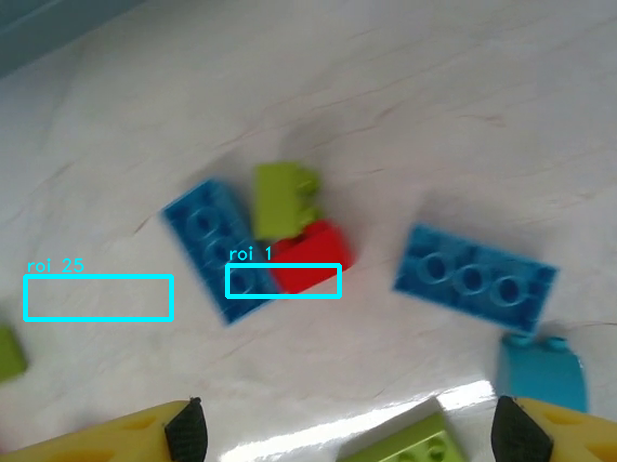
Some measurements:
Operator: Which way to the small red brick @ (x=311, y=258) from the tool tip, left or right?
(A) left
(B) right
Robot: A
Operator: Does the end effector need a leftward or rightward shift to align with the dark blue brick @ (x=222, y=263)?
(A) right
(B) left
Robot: B
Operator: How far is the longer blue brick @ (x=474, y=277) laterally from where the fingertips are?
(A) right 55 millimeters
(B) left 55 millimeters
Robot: A
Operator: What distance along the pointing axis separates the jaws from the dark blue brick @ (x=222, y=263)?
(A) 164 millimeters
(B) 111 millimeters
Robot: B
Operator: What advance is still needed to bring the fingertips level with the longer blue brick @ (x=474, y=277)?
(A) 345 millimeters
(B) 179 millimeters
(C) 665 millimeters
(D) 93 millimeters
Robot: D
